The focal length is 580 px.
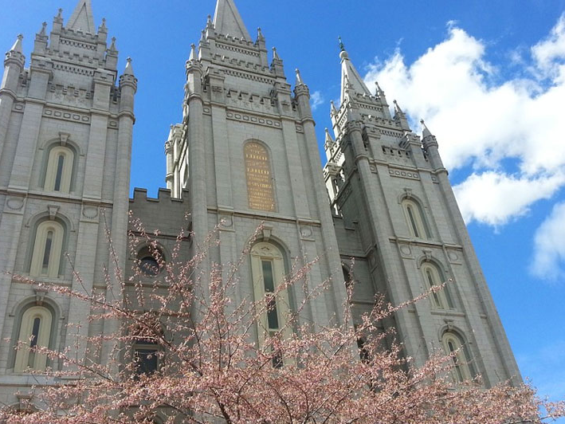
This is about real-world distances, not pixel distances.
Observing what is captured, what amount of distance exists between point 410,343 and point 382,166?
38.7 feet

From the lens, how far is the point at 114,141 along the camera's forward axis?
2757 centimetres

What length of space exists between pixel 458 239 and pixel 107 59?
2165cm

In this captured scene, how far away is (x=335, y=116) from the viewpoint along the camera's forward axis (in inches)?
1641

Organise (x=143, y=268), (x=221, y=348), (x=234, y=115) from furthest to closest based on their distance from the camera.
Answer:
1. (x=234, y=115)
2. (x=143, y=268)
3. (x=221, y=348)

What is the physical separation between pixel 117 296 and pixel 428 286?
51.0 ft

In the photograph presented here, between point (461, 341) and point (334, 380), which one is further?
point (461, 341)

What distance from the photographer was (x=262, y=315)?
24.1m

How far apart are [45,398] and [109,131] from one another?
1521cm

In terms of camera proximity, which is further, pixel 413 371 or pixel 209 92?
pixel 209 92

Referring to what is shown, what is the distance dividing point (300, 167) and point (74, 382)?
15720mm

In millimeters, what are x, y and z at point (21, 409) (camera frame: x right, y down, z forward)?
(-8298, 6264, 18444)

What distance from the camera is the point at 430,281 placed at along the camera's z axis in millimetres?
29652

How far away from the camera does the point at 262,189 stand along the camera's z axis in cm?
2865

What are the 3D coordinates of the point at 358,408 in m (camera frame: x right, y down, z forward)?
(1.63, 4.23, 12.38)

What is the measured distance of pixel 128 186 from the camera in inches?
1017

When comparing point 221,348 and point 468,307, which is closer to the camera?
point 221,348

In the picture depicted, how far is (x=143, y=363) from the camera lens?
2285cm

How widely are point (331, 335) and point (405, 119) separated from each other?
28.0 m

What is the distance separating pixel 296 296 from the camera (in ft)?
82.3

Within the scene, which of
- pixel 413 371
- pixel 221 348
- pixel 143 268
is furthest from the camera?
pixel 143 268

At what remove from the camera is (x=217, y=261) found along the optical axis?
80.7 ft

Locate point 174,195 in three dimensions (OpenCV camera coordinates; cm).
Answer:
(-676, -103, 3637)
